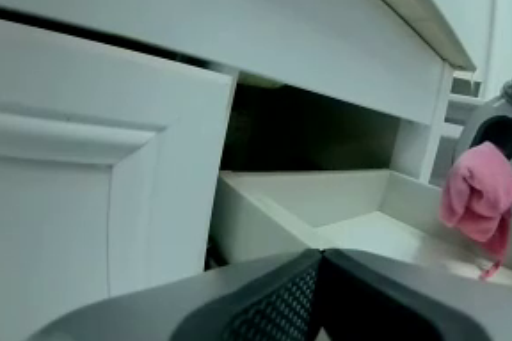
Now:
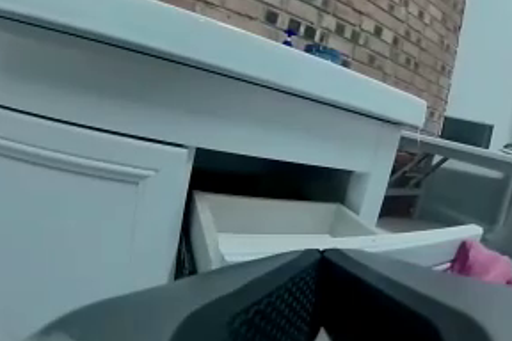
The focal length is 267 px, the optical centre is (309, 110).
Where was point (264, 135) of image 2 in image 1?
[351, 60]
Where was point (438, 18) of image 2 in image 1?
out of view
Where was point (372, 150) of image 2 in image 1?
[433, 96]
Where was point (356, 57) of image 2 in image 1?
hidden
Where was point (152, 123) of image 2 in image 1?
[153, 1]
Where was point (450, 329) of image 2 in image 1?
on the gripper
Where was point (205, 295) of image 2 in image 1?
on the gripper
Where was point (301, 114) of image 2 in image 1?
[389, 33]
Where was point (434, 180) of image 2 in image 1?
hidden
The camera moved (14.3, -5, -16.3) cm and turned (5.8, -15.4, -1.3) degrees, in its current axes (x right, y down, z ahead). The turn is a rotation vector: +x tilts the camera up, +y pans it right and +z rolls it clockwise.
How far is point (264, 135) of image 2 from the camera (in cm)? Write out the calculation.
In image 1: (351, 60)
Lens distortion: small
Without the rotation = (351, 60) rotated by (-5.8, 15.4, 1.3) degrees = (430, 87)
Disparity in x = 430 - 264 = 166 px
Pixels from centre = 430 - 309 = 121 px
Depth = (focal length × move right - pixels from centre × move ahead) / disparity = (267 × 14.3 - 121 × (-16.3)) / 166 = (3818.1 - (-1972.3)) / 166 = 5790.4 / 166 = 34.9 cm
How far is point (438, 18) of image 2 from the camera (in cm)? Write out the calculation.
In image 1: out of view, so can't triangulate
Depth by eye ≈ 121.4 cm
